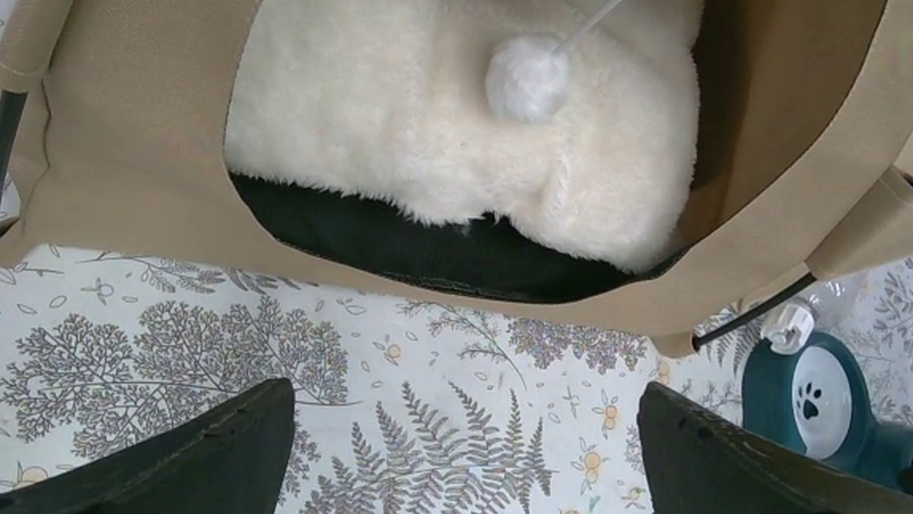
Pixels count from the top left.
To put the teal pet feeder where the dangling pom-pom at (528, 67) is, should it go right or left in the photo?
Answer: Left
From this view, does the dangling pom-pom appear narrower than 2 cm? (Y/N)
Answer: N
Does the dangling pom-pom need to move down or up in the image so that it reaches the teal pet feeder?
Answer: Down
Would a robot that picked up the dangling pom-pom and carried it to the teal pet feeder need to move it farther from the camera or closer to the camera?
Answer: Farther
